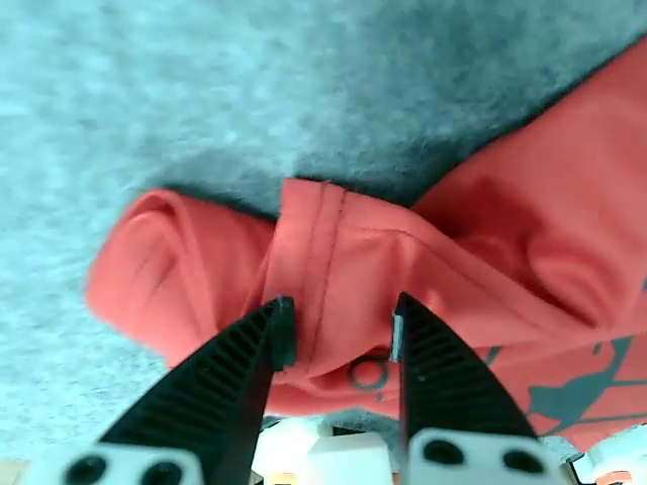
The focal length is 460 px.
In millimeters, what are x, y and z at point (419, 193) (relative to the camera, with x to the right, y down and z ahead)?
(37, -15, 156)

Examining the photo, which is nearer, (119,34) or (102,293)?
(119,34)

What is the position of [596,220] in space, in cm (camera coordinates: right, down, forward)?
(8.2, -0.4, 13.2)

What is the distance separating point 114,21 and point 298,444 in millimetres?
239

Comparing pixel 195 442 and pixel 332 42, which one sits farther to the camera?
pixel 332 42

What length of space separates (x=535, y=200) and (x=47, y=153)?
0.463 ft

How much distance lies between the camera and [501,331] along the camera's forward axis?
0.139 m

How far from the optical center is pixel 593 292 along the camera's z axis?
137 millimetres

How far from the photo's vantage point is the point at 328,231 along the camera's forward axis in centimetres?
13.9

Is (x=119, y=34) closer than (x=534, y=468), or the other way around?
(x=534, y=468)

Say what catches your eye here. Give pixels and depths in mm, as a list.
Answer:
- red shirt [334, 263]: 140 mm

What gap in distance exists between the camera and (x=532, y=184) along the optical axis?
136 mm

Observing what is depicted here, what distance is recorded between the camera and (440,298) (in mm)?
135

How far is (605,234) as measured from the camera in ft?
0.434

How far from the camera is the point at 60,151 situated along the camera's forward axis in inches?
5.07

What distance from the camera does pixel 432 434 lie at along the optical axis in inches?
3.04

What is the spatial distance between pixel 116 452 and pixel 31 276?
0.112m

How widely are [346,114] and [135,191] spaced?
2.67 inches
